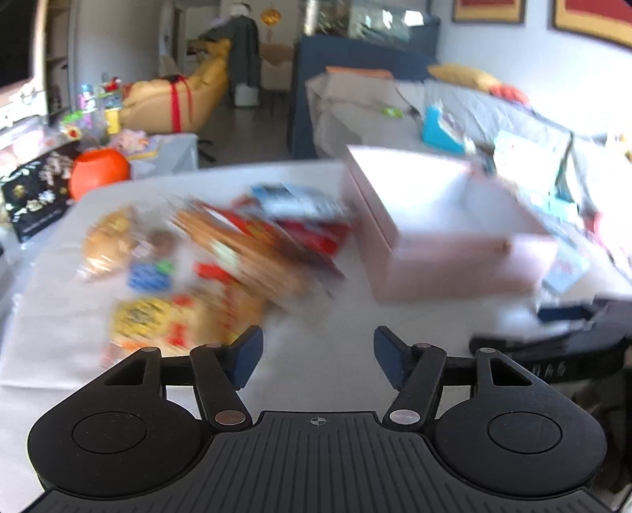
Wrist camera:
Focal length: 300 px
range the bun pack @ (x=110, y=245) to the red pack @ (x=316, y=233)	7.5 inches
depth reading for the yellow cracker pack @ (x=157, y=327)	5.8 inches
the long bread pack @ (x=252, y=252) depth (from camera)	7.9 inches
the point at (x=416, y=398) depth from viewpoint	2.6 inches
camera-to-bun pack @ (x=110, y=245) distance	8.1 inches
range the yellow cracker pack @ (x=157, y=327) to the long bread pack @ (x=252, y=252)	3.3 inches
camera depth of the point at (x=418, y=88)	59.4 inches
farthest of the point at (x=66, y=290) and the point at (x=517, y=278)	The point at (x=517, y=278)
